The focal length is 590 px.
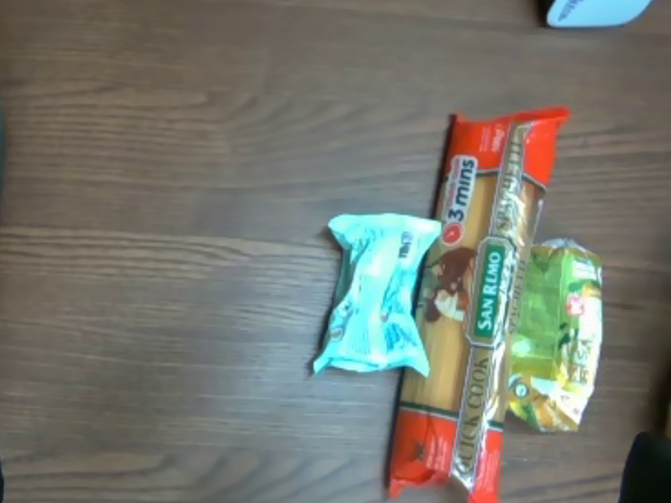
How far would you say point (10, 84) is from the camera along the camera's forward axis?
1.526 ft

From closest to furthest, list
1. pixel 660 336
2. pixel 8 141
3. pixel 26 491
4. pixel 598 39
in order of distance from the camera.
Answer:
pixel 26 491 → pixel 8 141 → pixel 660 336 → pixel 598 39

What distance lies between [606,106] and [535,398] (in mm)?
273

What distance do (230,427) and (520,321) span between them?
0.223m

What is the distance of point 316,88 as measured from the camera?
1.640ft

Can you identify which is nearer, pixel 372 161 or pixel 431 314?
pixel 431 314

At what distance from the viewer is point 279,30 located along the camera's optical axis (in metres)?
0.509

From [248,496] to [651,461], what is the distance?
0.379 metres

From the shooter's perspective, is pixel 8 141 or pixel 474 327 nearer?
pixel 474 327

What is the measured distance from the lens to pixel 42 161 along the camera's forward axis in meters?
0.454

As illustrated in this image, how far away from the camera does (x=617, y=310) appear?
1.600ft

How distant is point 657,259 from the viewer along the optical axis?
50.4 centimetres

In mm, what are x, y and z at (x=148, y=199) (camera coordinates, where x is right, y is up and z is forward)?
(-147, 41, 458)

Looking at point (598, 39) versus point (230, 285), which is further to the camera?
point (598, 39)

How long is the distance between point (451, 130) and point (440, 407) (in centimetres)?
23.3

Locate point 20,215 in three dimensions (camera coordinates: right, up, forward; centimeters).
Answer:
(-24.3, 2.7, 44.2)

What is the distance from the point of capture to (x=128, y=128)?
47.0 centimetres

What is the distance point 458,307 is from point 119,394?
253mm

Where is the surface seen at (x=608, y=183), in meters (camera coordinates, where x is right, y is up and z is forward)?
(0.231, 0.058, 0.515)

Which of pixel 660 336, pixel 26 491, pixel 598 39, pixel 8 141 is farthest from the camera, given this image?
pixel 598 39

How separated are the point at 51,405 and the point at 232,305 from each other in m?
0.148

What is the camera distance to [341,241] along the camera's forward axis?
0.447 metres

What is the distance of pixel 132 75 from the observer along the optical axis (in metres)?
0.481
